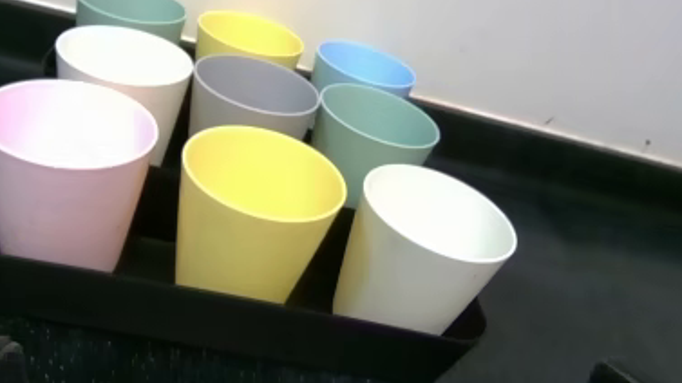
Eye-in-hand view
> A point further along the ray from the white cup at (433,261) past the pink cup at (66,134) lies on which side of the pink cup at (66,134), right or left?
Left.
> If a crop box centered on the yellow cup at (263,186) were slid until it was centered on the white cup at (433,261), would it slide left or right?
Right.
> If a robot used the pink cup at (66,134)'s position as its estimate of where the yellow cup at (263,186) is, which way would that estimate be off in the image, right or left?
Left.
